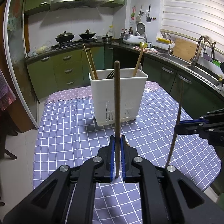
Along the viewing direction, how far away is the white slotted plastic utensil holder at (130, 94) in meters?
0.273
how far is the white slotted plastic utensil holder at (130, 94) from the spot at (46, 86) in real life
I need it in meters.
1.661
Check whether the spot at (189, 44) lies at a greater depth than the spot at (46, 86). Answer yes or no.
No
